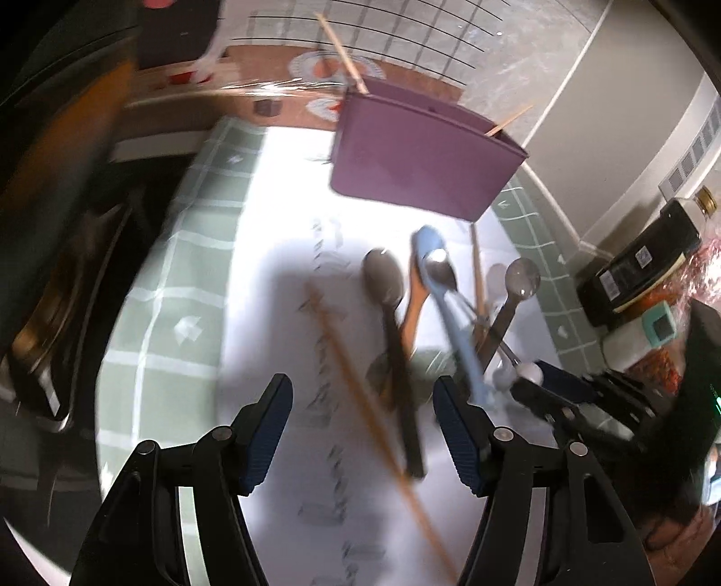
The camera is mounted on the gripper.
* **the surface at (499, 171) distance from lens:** 23 centimeters
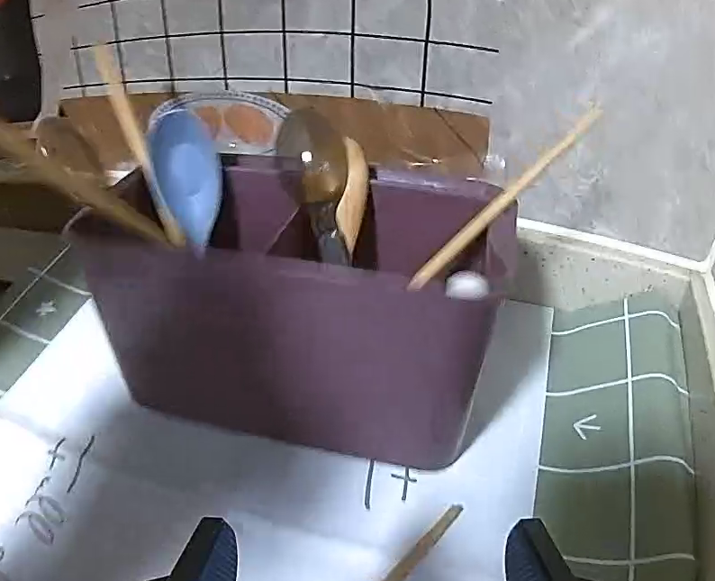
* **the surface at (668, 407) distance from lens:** 24 centimeters
